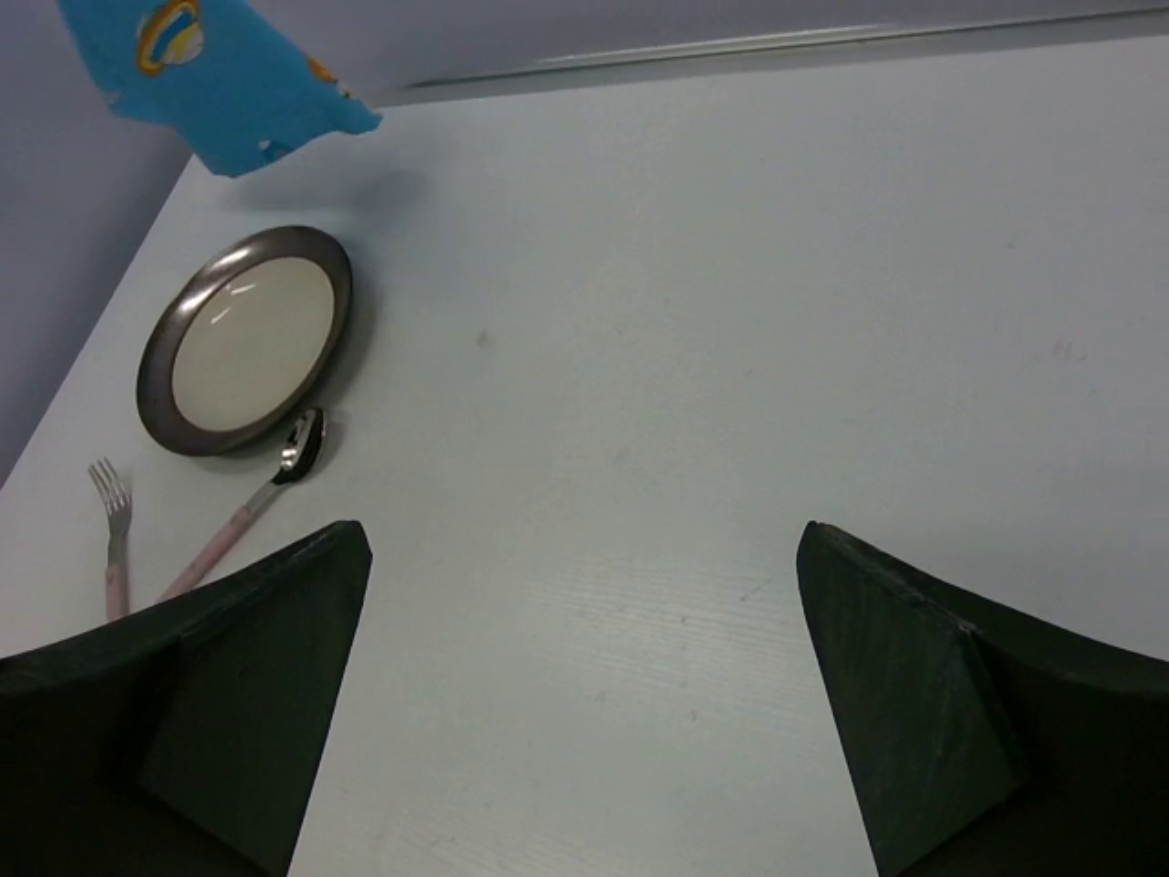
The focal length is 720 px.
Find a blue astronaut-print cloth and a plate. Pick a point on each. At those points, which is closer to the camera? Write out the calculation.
Blue astronaut-print cloth: pixel (205, 68), depth ≈ 46.7 cm
Plate: pixel (249, 333), depth ≈ 64.3 cm
Depths: 46.7 < 64.3
Answer: blue astronaut-print cloth
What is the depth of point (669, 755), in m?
0.374
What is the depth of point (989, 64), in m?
0.487
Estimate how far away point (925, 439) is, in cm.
39.5
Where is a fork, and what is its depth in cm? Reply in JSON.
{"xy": [115, 494], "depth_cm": 61.5}
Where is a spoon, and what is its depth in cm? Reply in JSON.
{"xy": [302, 448], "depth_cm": 53.4}
